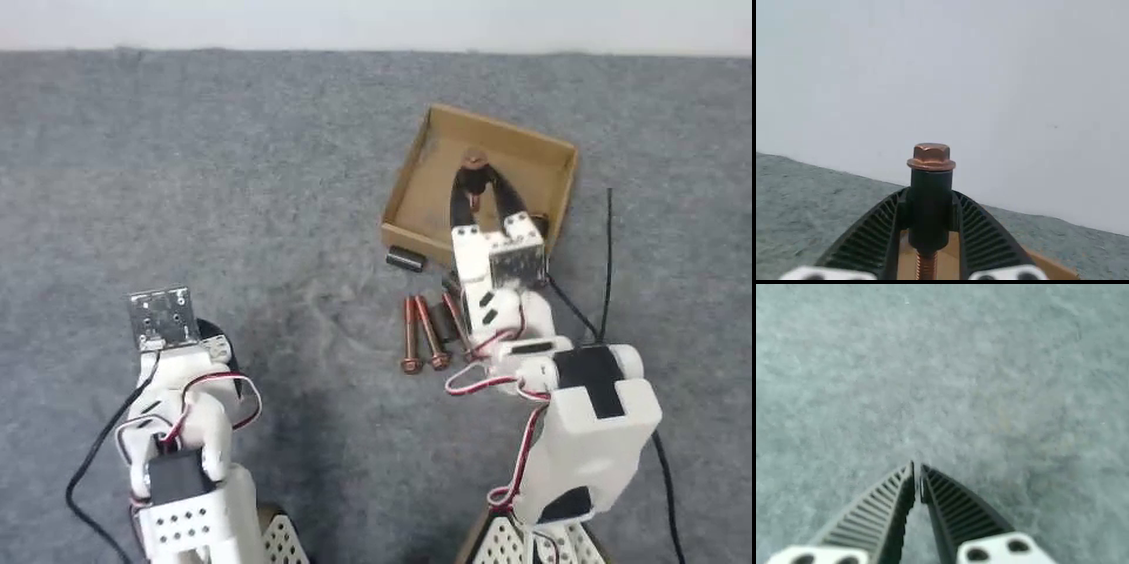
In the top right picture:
Is it the copper bolt seen at (931, 157) or pixel (849, 188) that's farther from the camera? Answer: Pixel (849, 188)
Can you tell how far pixel (1043, 99) is from the camera? Use metres. Round it. Answer: 0.38 meters
Looking at this photo, what's the depth of the black sleeve seen at (929, 212)? Use metres. Round it. Answer: 0.11 meters
how far behind pixel (813, 17), depth-wise, is pixel (889, 178)? Use metres. Round it. Answer: 0.07 meters
How far is pixel (811, 140) from where the picture was taken? Use metres. Round it. Answer: 0.49 meters
closest to cam between pixel (1110, 55) and pixel (885, 131)? Answer: Pixel (1110, 55)
From the copper bolt seen at (931, 157), how far is pixel (813, 17)? Use metres. Round it. Answer: 0.41 meters
